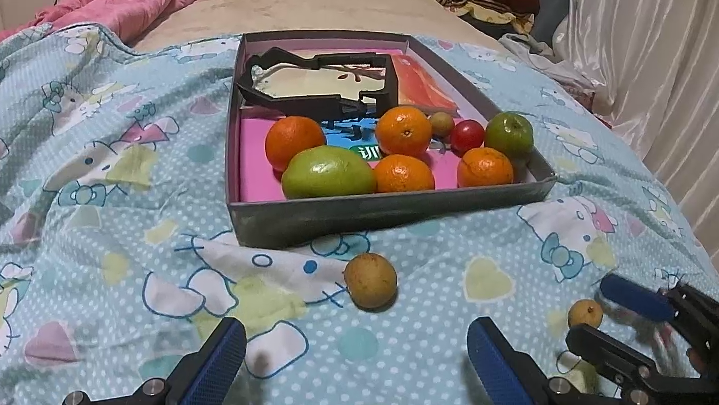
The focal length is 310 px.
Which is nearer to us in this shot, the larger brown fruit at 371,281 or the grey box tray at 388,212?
larger brown fruit
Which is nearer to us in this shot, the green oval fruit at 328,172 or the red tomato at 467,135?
green oval fruit
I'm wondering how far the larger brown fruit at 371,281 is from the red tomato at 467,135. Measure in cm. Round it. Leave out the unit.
16
